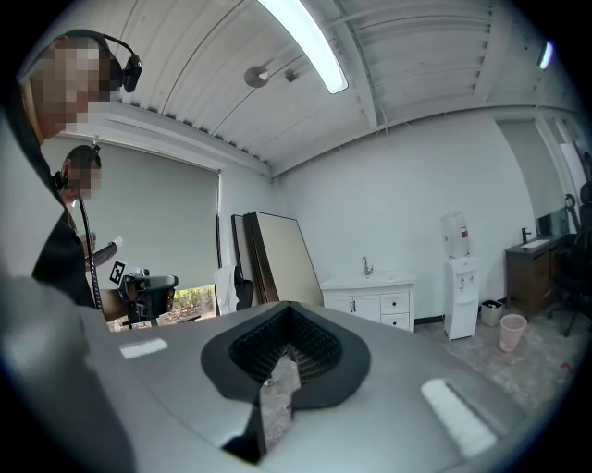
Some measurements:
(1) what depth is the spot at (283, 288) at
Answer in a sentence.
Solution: The distance from the camera to the spot at (283, 288) is 5.0 ft.
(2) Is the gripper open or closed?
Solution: It's hard to tell
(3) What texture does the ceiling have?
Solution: Ridged, with parallel lines
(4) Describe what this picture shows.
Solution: A fisheye view over a grey device with a black-rimmed opening shows a white-walled room with a sink cabinet, a water dispenser, leaning panels and two people wearing headsets on the left.
